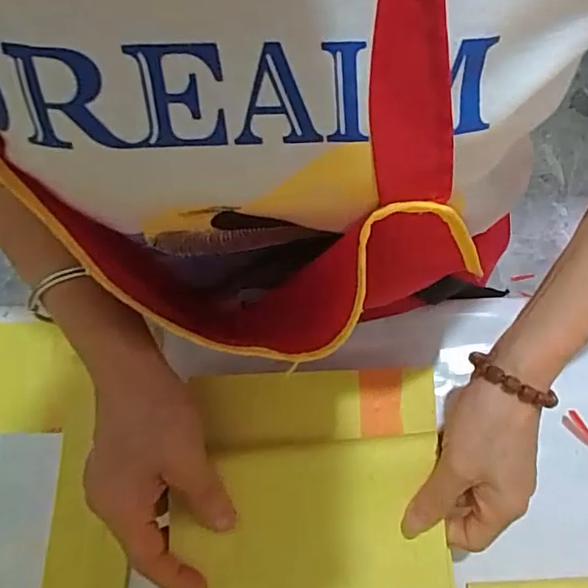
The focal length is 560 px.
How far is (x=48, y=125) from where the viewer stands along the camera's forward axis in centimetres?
18.0

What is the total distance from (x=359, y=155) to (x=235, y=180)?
0.041 meters

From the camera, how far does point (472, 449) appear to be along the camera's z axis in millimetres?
288

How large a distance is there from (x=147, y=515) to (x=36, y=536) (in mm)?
133

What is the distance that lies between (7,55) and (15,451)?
13.02 inches

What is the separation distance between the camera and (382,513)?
335 millimetres

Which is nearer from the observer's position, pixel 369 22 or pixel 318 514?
pixel 369 22

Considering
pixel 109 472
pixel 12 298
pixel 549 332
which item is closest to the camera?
pixel 549 332

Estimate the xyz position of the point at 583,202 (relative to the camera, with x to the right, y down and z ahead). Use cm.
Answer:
(26.1, -8.1, 46.0)

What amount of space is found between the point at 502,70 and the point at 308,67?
59mm

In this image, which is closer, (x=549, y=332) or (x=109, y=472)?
(x=549, y=332)

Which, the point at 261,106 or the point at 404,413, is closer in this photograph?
the point at 261,106

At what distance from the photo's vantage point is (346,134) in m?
0.174

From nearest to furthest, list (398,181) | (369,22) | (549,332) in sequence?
(369,22) < (398,181) < (549,332)

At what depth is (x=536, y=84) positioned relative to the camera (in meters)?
0.169

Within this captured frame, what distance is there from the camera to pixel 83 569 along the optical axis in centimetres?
39.9

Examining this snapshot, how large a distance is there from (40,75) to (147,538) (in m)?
0.238

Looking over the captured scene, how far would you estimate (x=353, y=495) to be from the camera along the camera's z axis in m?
0.342

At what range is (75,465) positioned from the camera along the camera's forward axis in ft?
1.373

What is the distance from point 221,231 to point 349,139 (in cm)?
7.1

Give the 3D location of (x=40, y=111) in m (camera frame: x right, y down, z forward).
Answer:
(-0.069, -0.052, 0.178)

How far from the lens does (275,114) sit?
0.174 metres

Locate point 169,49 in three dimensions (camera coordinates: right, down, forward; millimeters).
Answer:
(-32, -69, 168)
